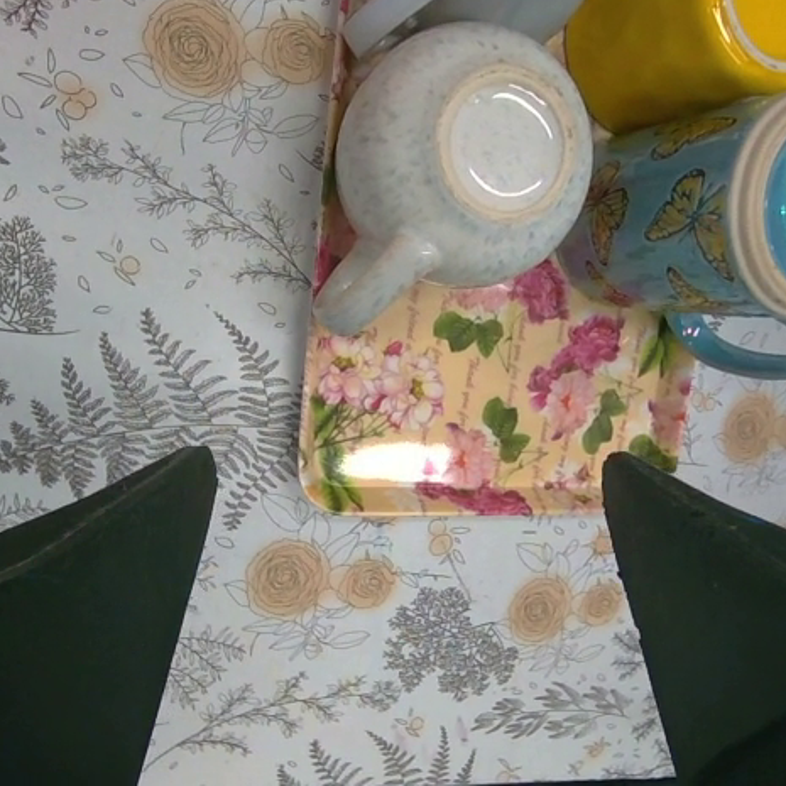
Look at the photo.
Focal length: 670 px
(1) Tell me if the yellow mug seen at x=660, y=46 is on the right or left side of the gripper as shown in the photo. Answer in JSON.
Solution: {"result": "right"}
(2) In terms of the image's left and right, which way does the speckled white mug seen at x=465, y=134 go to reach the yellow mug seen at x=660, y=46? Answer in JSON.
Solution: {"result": "right"}
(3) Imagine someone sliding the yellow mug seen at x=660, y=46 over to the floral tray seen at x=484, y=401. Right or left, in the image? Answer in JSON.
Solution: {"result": "left"}
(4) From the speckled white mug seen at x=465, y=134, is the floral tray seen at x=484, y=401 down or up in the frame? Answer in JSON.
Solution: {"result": "down"}
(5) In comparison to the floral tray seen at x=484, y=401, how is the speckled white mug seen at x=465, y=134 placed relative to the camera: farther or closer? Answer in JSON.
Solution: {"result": "closer"}
